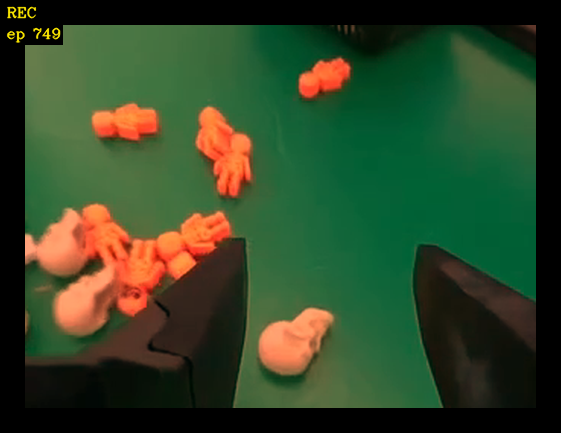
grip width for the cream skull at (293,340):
2.3cm
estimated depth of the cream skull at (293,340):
19.4cm
